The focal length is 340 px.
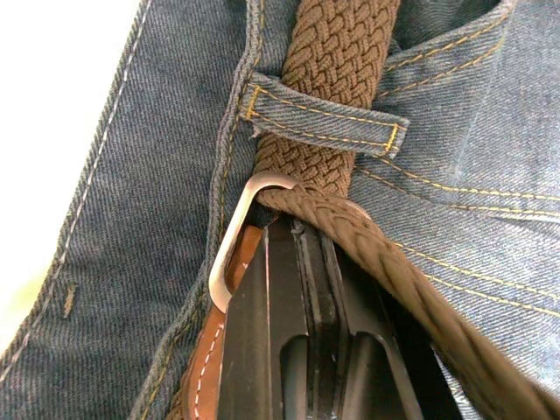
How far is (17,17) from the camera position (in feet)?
0.334

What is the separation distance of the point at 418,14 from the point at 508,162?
0.061 meters

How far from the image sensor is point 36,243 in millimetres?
97

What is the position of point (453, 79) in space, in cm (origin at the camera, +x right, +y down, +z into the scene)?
(5.1, -3.8, 10.2)

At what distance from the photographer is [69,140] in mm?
101

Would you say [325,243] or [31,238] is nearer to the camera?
[325,243]

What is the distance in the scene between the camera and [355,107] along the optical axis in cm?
9.7

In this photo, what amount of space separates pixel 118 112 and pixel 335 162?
0.066m

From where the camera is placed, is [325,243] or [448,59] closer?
[325,243]

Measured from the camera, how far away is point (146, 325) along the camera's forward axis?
97 mm

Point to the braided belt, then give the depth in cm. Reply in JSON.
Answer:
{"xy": [337, 52], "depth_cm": 9.5}

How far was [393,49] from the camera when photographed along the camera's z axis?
4.08 inches

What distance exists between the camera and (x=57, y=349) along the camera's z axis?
0.306 feet

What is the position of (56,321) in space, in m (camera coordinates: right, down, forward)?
(-0.062, 0.032, 0.094)

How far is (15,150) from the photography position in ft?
0.325

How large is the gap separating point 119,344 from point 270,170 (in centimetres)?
6.5
